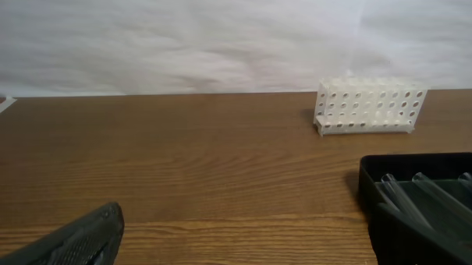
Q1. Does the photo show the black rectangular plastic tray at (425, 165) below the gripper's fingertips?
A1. No.

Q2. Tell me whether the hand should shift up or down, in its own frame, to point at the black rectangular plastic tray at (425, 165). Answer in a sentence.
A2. Go down.

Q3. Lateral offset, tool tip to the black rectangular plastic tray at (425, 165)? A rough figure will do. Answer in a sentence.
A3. It comes to 24 cm right.

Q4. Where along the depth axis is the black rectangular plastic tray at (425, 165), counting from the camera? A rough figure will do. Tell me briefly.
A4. About 35 cm from the camera.

